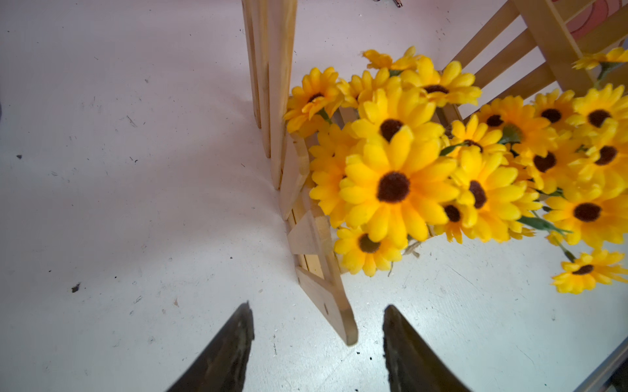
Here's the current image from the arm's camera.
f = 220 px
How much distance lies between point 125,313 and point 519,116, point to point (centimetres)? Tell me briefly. Roughly 36.1 centimetres.
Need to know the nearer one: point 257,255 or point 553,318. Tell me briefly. Point 257,255, I think.
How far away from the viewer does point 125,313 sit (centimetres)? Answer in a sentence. The depth is 21.2 centimetres.
